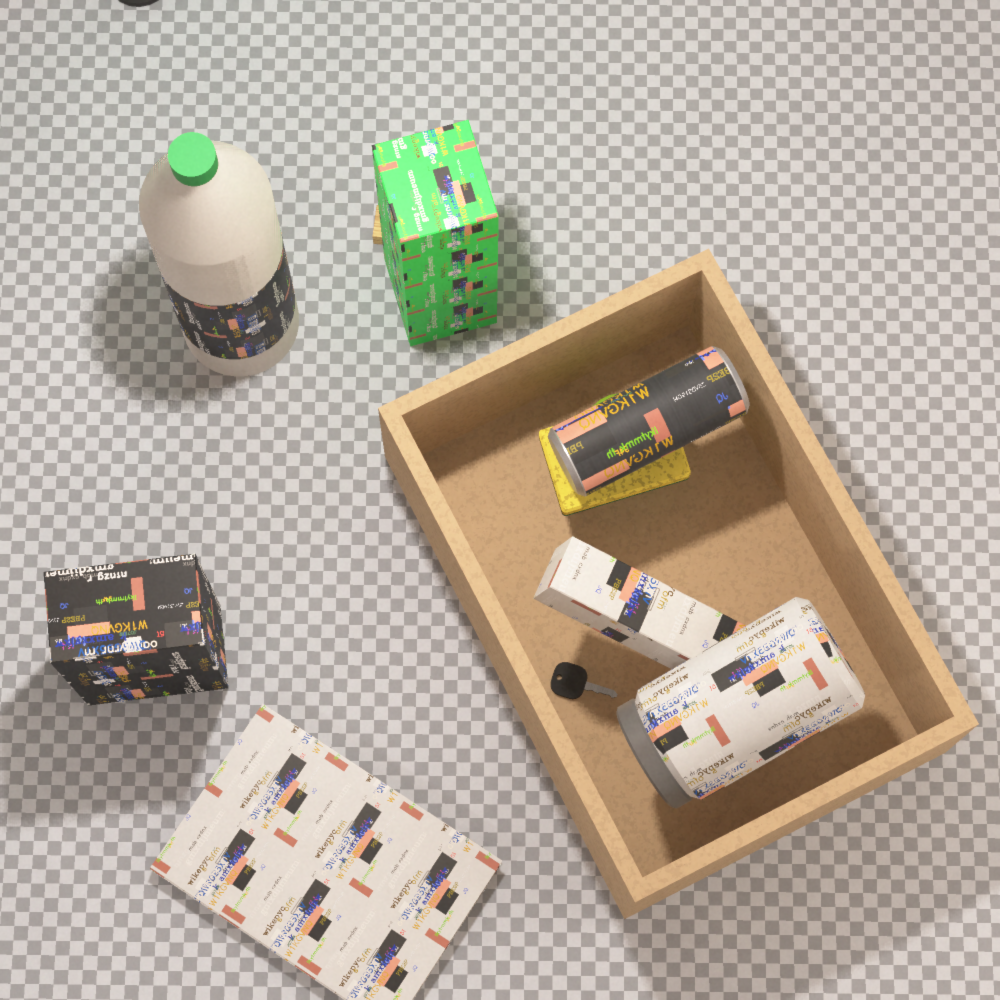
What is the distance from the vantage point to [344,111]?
183.4 centimetres

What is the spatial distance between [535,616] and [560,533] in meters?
0.07

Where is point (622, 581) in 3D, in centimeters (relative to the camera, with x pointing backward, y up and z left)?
(-159.8, -5.5, -8.2)

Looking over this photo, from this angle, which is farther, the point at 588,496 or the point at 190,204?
the point at 588,496

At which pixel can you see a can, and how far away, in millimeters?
[649, 420], 1624 millimeters

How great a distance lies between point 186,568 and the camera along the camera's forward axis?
1577 mm

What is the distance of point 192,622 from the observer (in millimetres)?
1568

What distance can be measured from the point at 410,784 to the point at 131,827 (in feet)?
0.66

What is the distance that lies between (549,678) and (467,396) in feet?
0.70

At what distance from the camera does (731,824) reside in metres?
1.69

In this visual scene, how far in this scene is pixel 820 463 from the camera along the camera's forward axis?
1637 mm

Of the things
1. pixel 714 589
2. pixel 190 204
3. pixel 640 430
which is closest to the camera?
pixel 190 204

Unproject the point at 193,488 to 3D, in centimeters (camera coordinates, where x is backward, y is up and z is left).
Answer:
(-175.4, 0.8, 22.6)

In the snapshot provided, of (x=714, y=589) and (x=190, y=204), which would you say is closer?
(x=190, y=204)

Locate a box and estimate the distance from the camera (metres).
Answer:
(136,629), 1.566 metres

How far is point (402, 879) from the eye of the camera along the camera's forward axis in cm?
166.6

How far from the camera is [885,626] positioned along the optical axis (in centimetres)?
165.2

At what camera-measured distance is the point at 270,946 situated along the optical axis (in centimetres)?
165.4

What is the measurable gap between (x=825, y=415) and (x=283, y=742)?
0.47m
